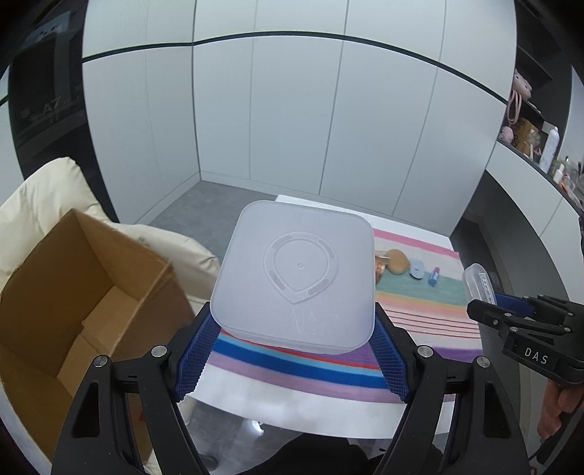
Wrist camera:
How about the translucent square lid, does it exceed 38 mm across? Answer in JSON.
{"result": true}
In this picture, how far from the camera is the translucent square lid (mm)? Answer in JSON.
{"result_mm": 109}
